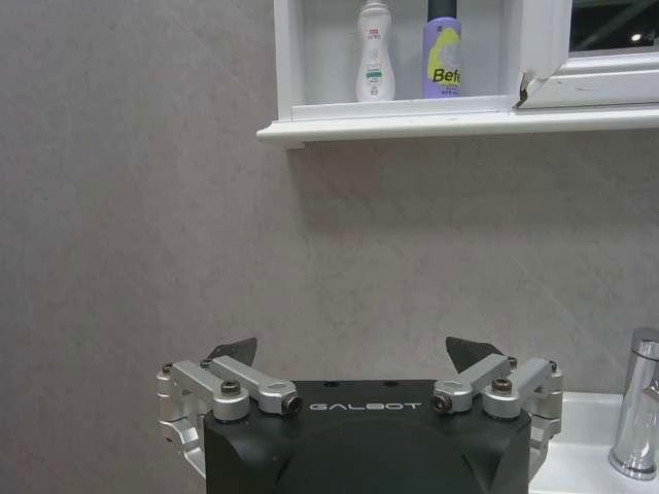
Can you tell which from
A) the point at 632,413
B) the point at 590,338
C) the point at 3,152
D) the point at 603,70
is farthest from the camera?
the point at 3,152

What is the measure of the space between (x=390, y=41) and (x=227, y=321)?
48.9 cm

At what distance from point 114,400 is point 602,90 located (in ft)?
2.81

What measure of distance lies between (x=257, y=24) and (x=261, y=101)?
107 mm

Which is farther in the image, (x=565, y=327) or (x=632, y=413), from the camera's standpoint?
(x=565, y=327)

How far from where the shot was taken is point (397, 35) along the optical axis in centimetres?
55.4

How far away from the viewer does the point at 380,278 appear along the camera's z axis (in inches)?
24.09

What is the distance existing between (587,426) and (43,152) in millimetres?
940

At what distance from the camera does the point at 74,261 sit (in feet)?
2.24

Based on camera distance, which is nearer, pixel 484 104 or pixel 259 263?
pixel 484 104

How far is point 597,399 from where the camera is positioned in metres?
0.57

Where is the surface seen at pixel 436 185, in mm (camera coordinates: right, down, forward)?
(149, -94, 577)

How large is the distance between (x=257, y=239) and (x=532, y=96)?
41.4cm

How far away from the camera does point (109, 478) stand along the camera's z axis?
0.75m

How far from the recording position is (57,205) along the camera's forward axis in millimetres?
670

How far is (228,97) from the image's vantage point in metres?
0.60

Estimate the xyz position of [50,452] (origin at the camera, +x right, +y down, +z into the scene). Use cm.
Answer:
(-53.1, 38.0, 75.8)

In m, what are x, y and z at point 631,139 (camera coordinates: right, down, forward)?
(0.396, -0.148, 0.528)

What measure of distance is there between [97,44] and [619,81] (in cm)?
70.6

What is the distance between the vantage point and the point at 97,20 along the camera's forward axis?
61.2 centimetres

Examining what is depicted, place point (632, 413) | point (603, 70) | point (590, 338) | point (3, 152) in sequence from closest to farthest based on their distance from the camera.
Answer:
point (603, 70), point (632, 413), point (590, 338), point (3, 152)

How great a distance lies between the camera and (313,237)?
0.62m
